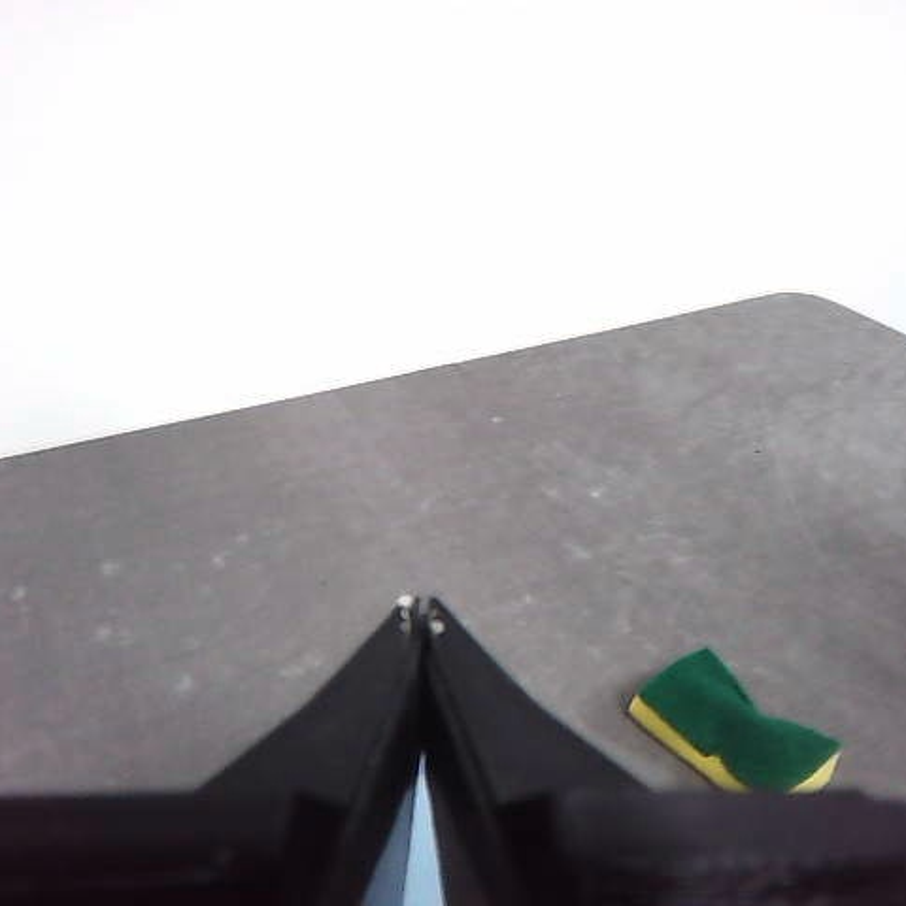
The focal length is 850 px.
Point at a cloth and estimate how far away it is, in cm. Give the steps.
Pixel: (737, 721)
Edges: (703, 777), (755, 705)
Span in pixels = √((755 − 703)² + (777 − 705)²) = 89 px
True span ≈ 5.3 cm
Distance = focal length × true span ÷ span in pixels = 850 × 5.3 ÷ 89 = 50.6 cm
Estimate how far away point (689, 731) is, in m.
0.516
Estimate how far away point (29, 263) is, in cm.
71.4
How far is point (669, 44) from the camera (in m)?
0.879
